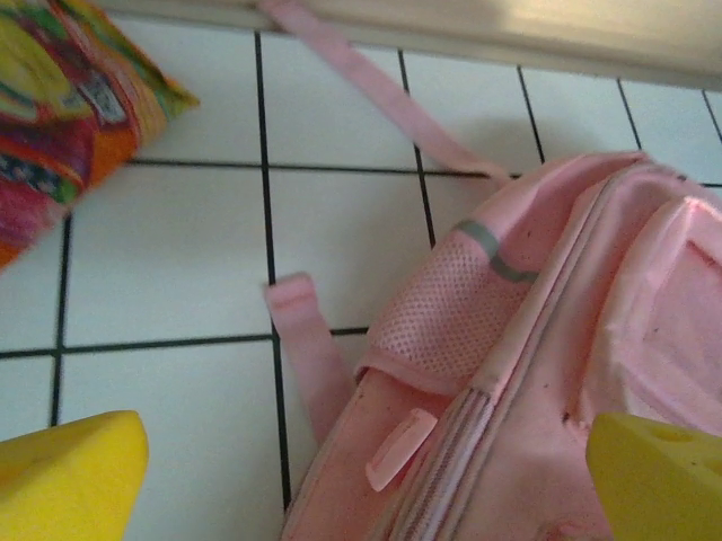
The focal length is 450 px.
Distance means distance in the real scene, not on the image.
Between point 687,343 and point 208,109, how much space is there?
276 millimetres

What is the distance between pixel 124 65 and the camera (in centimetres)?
23.1

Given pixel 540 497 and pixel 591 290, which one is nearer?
pixel 540 497

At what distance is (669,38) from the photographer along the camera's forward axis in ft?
1.246

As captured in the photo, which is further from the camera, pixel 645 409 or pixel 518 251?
pixel 518 251

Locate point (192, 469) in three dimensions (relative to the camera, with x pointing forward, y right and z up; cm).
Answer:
(20.5, -7.7, -9.1)

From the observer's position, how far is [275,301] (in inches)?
9.37

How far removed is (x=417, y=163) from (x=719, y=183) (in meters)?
0.277

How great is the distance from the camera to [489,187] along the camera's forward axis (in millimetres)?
301

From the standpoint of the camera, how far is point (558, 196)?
243 millimetres

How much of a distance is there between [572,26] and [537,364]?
30.8 cm

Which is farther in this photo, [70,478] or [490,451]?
[490,451]

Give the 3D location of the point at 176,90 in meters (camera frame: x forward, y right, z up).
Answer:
(0.237, -0.098, 0.098)

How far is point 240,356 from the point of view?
8.87 inches

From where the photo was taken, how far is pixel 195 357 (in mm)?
219

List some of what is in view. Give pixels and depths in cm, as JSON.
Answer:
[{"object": "colourful snack packet", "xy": [68, 113], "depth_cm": 20.7}]

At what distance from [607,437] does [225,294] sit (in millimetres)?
188

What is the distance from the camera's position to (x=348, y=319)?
9.72 inches
